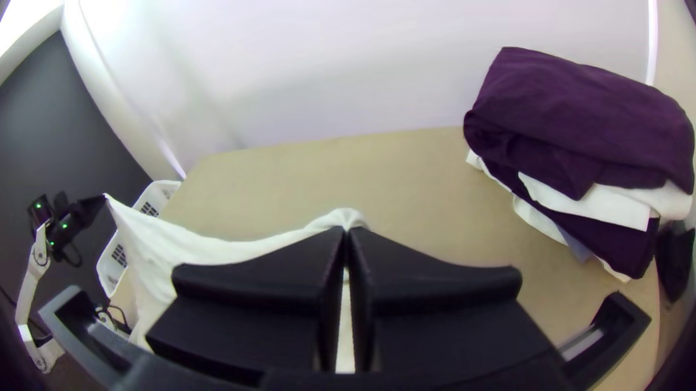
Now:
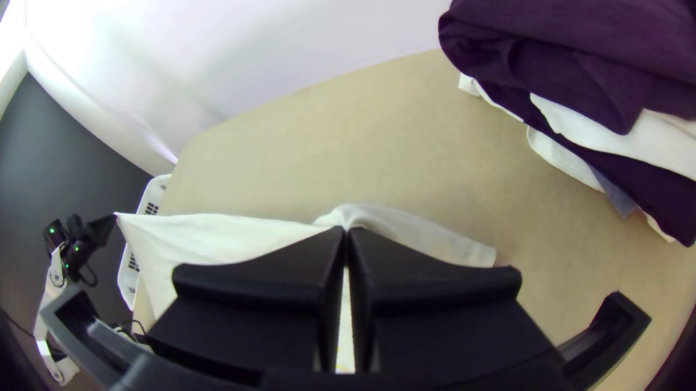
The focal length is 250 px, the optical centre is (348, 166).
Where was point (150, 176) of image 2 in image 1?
[152, 179]
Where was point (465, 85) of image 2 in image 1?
[471, 160]
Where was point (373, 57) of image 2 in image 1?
[395, 123]
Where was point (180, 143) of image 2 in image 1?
[191, 157]
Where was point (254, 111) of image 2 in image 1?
[281, 148]
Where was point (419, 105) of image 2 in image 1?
[432, 171]
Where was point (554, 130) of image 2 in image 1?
[532, 198]
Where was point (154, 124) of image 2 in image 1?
[171, 132]
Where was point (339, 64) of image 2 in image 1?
[365, 123]
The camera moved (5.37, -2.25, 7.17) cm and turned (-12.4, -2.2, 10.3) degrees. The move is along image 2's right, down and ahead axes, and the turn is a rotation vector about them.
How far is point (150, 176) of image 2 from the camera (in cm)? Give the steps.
Match in image 1: (152, 179)
Lens distortion: too large to triangulate
Estimated depth ≈ 136.6 cm
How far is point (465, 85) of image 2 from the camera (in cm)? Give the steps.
Match in image 1: (471, 160)
Lens distortion: too large to triangulate
Estimated depth ≈ 25.9 cm
